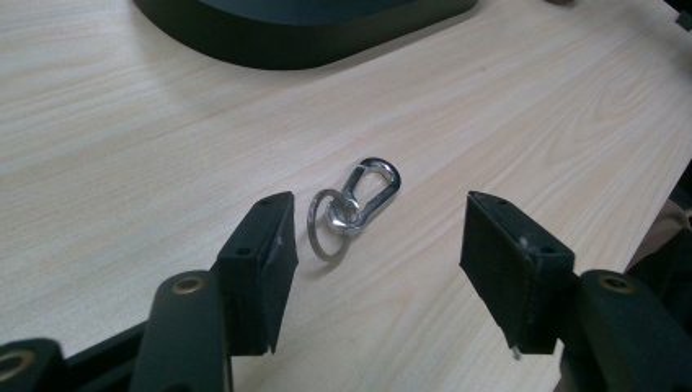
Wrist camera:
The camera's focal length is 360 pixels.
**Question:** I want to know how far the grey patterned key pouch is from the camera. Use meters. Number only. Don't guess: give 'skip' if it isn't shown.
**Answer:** skip

**Question:** Camera-to-carabiner clip range in meters? Number only. Don't guess: give 'skip' if it isn't shown.
**Answer:** 0.171

